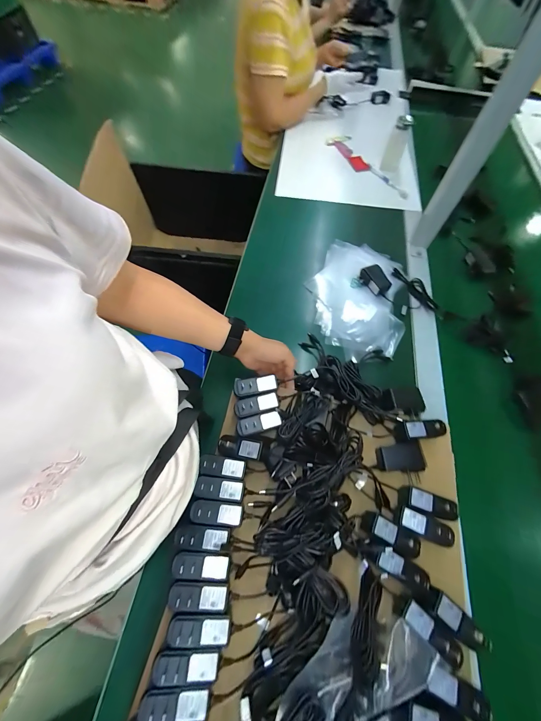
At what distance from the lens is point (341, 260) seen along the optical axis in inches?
25.77

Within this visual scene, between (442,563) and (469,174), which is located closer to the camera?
(442,563)

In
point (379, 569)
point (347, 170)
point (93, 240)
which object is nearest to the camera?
point (93, 240)

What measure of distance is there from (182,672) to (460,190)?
927 millimetres

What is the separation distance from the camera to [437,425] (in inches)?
16.89

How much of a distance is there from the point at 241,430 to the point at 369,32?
214.2 cm

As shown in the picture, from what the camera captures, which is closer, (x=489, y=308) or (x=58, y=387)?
(x=58, y=387)

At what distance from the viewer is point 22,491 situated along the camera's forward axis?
7.07 inches

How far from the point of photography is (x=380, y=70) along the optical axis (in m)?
1.07

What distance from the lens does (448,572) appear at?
15.59 inches

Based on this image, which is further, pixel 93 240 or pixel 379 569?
pixel 379 569

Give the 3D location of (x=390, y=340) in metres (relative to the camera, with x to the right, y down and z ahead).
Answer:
(0.258, -0.048, 0.565)

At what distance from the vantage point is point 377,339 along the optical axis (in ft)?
1.85

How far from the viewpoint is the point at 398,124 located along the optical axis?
2.288ft

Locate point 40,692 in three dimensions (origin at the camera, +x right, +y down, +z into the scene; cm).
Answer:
(-68.0, 98.6, 97.3)

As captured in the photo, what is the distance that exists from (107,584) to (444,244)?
0.96 m

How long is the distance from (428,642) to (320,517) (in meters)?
0.18

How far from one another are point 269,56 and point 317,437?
1.07 metres

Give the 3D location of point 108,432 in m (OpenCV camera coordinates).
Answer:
(-0.111, 0.048, 0.209)

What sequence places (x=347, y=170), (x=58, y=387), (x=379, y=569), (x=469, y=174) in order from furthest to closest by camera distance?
(x=347, y=170)
(x=469, y=174)
(x=379, y=569)
(x=58, y=387)

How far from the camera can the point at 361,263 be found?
0.64 m

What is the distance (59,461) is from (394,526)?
402mm

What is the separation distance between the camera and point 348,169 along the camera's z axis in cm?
83.8
